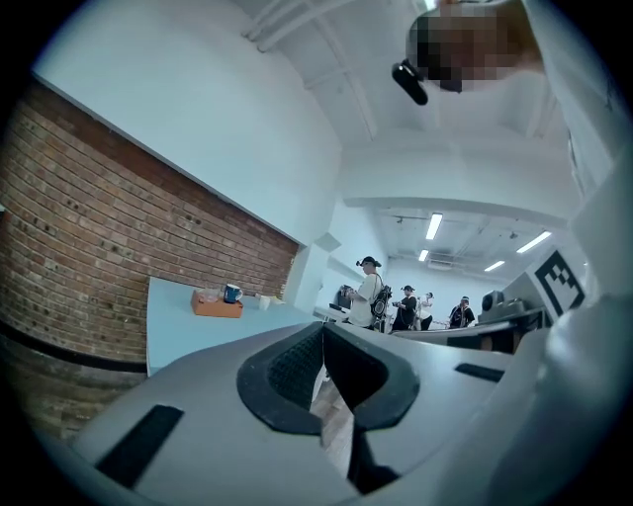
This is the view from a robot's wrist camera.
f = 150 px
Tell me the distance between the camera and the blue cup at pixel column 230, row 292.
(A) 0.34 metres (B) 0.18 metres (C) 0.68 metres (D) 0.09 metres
C
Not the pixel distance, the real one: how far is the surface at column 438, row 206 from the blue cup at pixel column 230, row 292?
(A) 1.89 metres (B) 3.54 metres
A
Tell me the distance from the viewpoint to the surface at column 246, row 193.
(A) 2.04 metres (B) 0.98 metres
B
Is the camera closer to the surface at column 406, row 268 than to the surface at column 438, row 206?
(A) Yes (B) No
B
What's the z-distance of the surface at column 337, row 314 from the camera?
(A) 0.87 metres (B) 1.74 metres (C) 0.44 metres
B
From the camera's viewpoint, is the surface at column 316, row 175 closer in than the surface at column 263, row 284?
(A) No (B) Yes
A
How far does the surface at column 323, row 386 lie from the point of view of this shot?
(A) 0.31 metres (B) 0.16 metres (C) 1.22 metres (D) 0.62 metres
C
